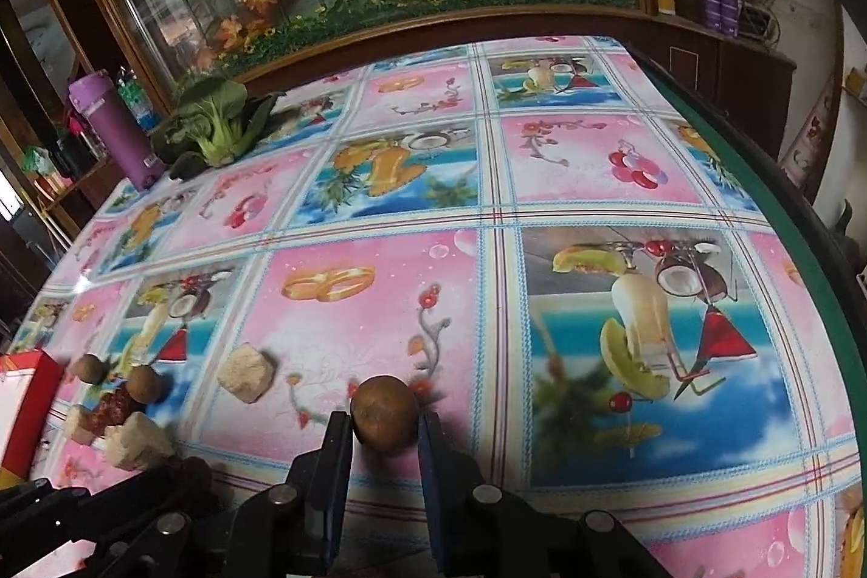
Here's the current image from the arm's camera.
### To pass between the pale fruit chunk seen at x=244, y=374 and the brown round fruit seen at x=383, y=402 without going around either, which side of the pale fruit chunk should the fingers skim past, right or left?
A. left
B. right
B

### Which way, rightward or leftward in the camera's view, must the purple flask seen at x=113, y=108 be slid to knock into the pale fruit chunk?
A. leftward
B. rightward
B

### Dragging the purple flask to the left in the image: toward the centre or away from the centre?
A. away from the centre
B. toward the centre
A

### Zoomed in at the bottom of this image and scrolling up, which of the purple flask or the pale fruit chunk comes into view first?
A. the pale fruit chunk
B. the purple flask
A

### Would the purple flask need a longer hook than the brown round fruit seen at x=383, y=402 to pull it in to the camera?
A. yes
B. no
A

